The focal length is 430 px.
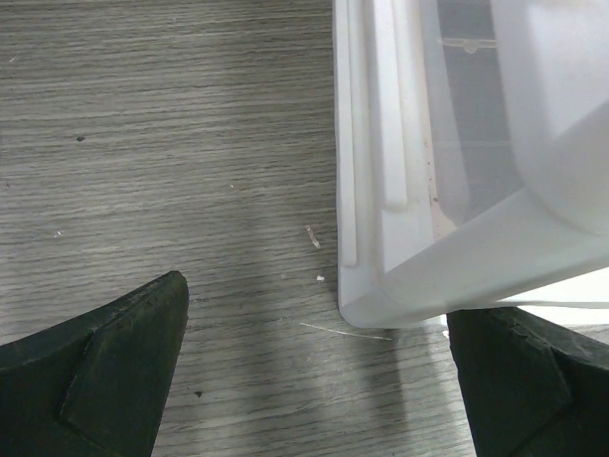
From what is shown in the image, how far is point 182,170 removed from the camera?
184mm

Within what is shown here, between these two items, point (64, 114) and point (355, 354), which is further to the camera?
point (64, 114)

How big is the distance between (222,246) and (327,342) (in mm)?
57

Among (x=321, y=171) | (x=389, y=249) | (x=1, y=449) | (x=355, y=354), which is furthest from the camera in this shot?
(x=321, y=171)

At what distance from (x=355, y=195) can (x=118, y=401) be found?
96 mm

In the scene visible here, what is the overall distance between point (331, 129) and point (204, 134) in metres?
0.06

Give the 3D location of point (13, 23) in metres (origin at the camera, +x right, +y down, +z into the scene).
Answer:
(-0.133, -0.094, 0.200)

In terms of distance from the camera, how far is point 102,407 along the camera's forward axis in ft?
0.30

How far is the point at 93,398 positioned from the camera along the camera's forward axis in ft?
0.29

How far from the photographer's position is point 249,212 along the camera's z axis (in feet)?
0.59

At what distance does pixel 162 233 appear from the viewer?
0.17 m

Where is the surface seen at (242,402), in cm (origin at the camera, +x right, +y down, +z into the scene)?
(-2.3, 6.4, 15.8)

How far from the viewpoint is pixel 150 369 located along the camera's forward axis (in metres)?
0.12

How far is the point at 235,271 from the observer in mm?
172

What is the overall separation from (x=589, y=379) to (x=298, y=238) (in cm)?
12.3

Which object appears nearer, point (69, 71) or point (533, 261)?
point (533, 261)

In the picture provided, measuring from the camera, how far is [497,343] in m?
0.10

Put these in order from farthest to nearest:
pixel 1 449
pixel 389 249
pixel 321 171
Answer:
pixel 321 171 > pixel 389 249 > pixel 1 449

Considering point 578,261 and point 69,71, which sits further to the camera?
point 69,71

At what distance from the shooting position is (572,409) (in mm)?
72

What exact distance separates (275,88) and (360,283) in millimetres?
103

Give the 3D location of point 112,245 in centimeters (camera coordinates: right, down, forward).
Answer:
(-7.6, 0.7, 17.2)

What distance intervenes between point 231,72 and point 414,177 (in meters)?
0.11
